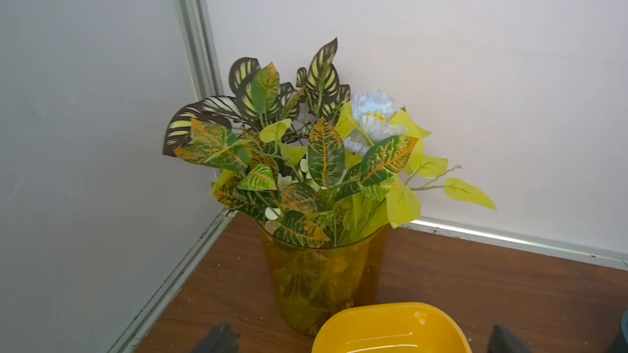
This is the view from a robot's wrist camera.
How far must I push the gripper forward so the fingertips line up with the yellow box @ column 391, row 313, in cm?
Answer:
17.5 cm.
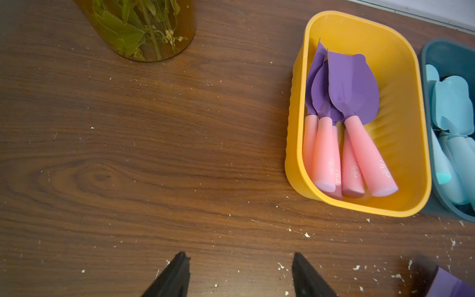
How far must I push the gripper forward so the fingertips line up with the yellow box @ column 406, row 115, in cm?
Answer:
16.6 cm.
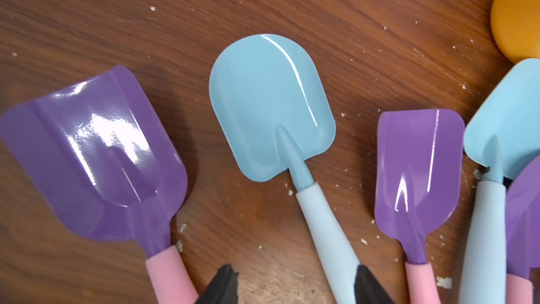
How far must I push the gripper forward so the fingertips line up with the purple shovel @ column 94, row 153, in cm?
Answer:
5.2 cm.
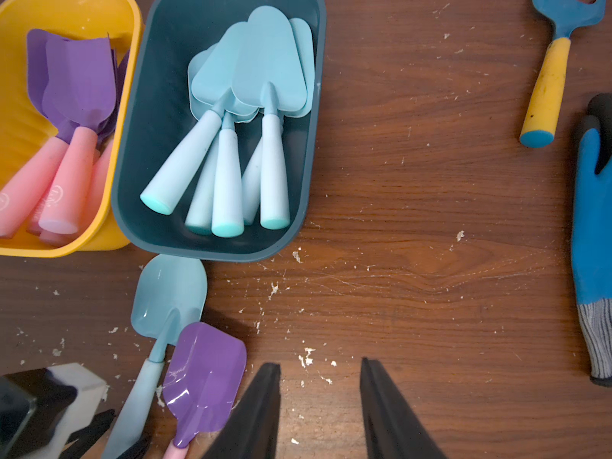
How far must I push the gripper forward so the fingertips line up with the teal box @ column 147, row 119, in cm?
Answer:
18.5 cm.
